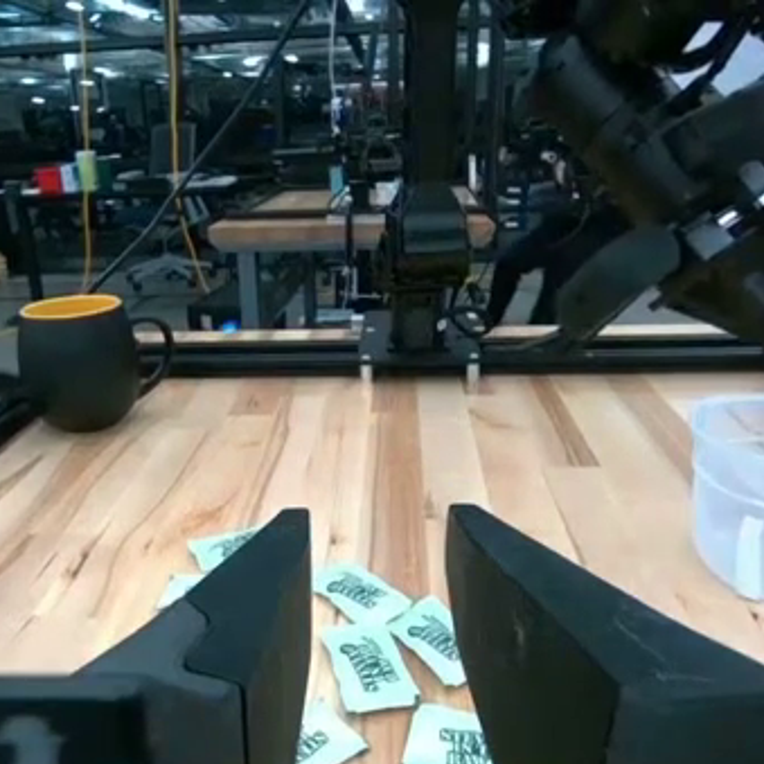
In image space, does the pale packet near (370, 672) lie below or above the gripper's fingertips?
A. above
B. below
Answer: B
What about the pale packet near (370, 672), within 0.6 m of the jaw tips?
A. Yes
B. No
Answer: A
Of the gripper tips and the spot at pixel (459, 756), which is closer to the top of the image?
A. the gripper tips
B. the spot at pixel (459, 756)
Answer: A
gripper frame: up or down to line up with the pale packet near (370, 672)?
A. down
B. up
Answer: A
